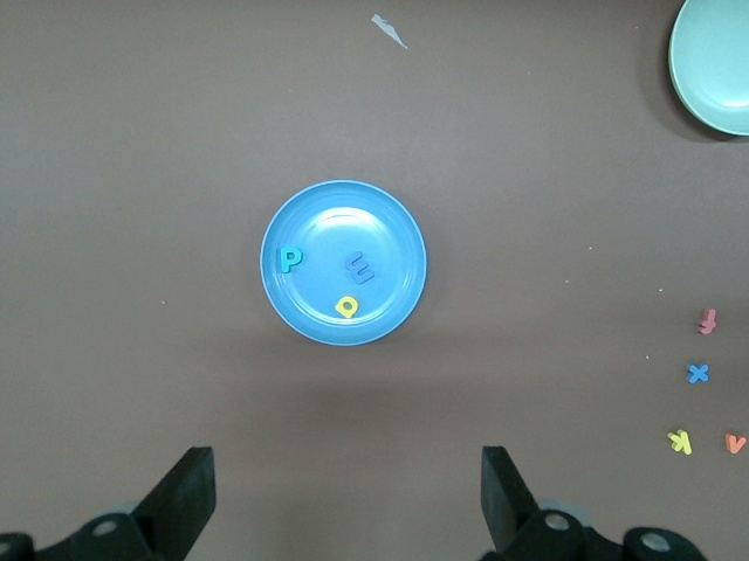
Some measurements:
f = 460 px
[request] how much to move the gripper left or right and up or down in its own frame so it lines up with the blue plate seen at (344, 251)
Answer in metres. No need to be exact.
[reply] left 0.03 / up 0.07
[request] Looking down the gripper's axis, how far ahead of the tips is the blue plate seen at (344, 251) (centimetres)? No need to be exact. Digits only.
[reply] 40
